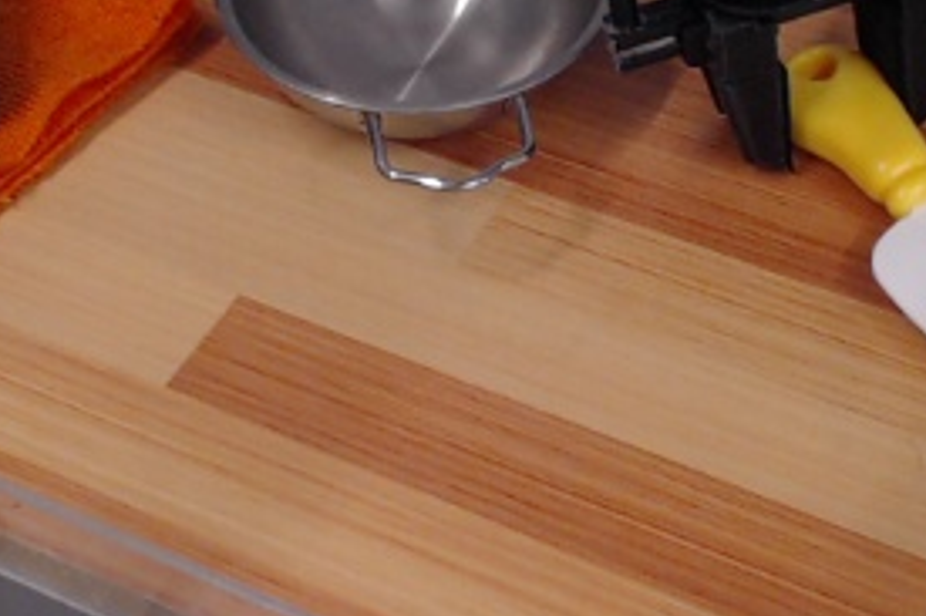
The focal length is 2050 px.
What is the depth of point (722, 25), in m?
0.453
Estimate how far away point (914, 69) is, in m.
0.479
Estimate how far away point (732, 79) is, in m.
0.463
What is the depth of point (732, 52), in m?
0.458
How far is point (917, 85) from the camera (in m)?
0.481
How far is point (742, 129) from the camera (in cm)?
47.7
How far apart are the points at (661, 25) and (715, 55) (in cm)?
1.4
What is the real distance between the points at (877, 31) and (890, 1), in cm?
1.6
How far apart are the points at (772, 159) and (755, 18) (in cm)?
4.3
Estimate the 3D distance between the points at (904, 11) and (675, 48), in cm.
5.5
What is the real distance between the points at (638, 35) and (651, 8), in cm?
0.9
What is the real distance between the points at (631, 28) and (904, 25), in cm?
6.6
